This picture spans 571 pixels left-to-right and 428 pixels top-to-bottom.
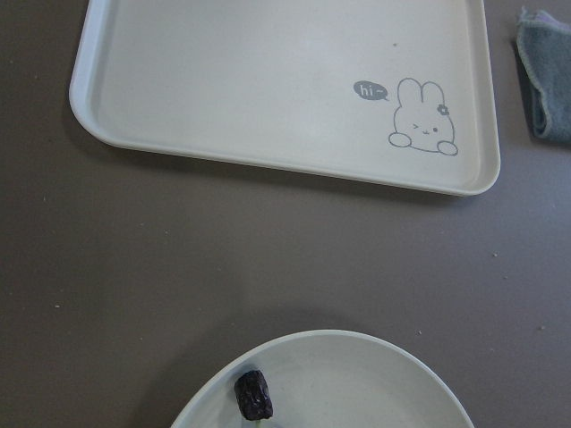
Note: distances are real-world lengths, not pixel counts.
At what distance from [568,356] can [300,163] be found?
9.63 inches

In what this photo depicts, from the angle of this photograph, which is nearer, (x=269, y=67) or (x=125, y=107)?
(x=125, y=107)

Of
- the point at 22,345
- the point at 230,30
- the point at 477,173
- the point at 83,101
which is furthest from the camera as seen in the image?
the point at 477,173

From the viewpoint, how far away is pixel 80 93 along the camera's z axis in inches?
10.14

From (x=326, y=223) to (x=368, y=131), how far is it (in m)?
0.081

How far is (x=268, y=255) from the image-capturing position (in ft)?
0.878

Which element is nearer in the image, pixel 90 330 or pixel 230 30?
pixel 90 330

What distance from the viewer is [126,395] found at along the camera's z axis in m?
0.226

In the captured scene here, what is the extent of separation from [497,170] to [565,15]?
22.2cm

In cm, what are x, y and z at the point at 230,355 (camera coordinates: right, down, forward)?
(-3.3, 8.4, 24.6)

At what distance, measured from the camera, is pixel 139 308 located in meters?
0.240

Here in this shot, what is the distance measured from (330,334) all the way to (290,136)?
0.451 feet

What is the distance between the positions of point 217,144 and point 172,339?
126mm

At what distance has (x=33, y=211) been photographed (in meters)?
0.239

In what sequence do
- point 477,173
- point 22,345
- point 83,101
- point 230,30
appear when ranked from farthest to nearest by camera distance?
point 477,173, point 230,30, point 83,101, point 22,345

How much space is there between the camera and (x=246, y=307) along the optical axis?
10.05 inches

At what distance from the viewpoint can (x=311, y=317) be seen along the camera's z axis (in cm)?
26.4

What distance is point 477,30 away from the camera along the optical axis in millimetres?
364

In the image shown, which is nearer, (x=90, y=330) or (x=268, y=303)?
(x=90, y=330)

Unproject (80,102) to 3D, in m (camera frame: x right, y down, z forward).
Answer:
(-0.126, -0.069, 0.256)

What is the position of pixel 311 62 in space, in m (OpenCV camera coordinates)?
(0.020, -0.115, 0.315)

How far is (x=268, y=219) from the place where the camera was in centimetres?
27.4

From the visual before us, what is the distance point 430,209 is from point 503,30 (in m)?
0.201
